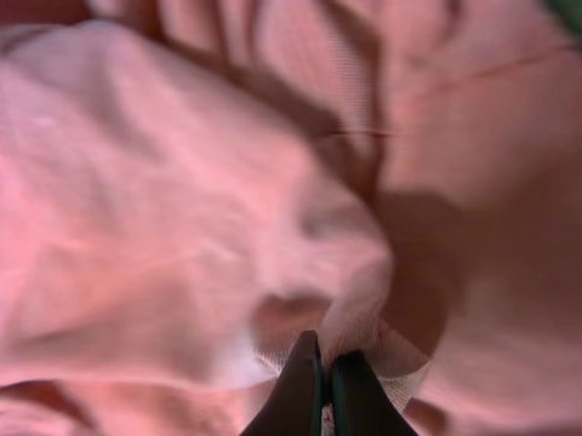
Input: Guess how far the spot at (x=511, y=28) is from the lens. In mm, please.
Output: about 92mm
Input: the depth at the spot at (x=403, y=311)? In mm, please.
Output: about 113mm
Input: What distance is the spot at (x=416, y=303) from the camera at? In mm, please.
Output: about 112mm
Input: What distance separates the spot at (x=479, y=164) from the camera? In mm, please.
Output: about 101mm
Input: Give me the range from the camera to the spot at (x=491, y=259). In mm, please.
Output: about 102mm
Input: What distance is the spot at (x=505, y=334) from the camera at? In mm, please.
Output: about 103mm
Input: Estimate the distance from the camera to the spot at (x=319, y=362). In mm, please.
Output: about 78mm
